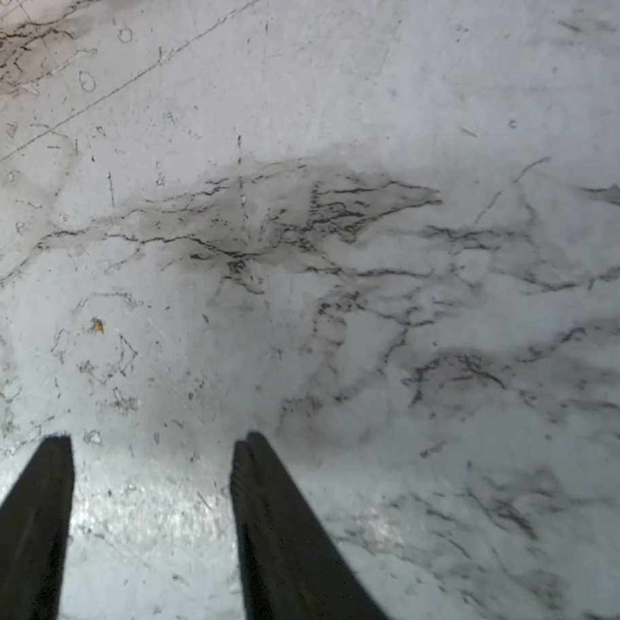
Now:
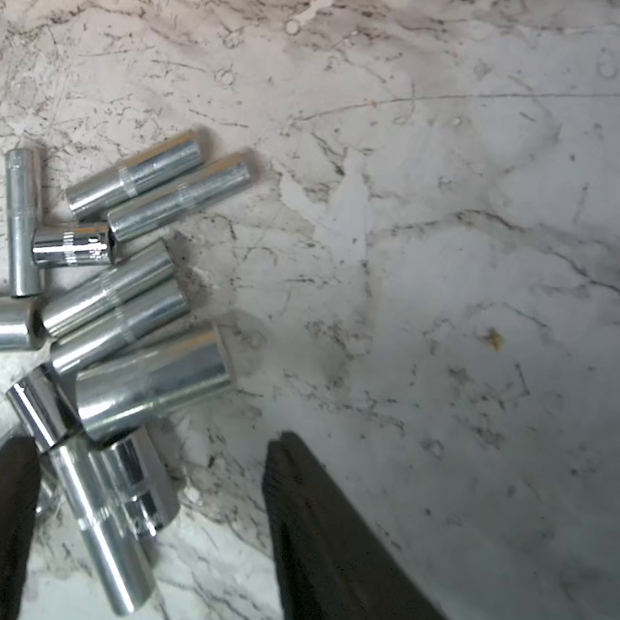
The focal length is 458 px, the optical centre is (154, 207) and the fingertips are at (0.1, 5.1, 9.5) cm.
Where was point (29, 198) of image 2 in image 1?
out of view
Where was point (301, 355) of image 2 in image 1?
out of view
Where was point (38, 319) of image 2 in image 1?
out of view
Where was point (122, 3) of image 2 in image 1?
out of view
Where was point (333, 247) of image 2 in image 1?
out of view
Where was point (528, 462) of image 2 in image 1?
[159, 407]
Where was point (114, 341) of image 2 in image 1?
out of view
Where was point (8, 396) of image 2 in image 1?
out of view
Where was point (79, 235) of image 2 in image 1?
out of view
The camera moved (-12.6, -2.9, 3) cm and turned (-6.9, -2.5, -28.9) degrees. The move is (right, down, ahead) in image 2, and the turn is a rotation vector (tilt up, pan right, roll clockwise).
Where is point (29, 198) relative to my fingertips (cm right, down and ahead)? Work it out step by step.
In image 1: out of view, so can't triangulate
Estimated depth ~ 15.8 cm
Right of the camera = (x - centre x) * depth / focal length = (29 - 154) * 15.8 / 458 = -4.3 cm
Down from the camera = (y - centre y) * depth / focal length = (198 - 207) * 15.8 / 458 = -0.3 cm
Offset = (right, down, depth) - fingertips = (-4.3, -0.3, 15.8) - (0.1, 5.1, 9.5) = (-4.4, -5.4, 6.3) cm
Between the fingers? no
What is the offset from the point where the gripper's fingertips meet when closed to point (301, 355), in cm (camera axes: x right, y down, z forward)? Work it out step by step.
In image 1: out of view, so can't triangulate
Estimated depth ~ 14.4 cm
Right of the camera ~ 4.7 cm
Down from the camera ~ 4.4 cm
Offset = (right, down, depth) - fingertips = (4.7, 4.4, 14.4) - (0.1, 5.1, 9.5) = (4.6, -0.7, 4.9) cm
Between the fingers? no
